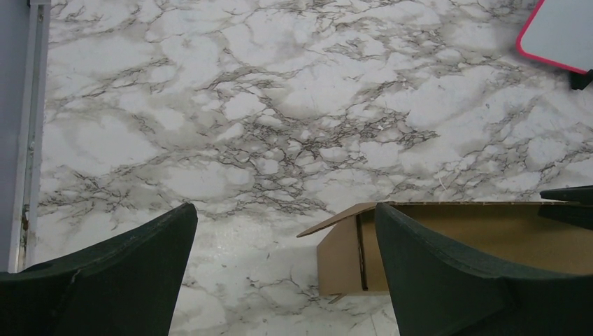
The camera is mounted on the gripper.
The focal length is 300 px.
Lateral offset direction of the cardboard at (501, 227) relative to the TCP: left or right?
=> right
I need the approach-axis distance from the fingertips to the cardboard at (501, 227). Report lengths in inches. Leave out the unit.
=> 1.3
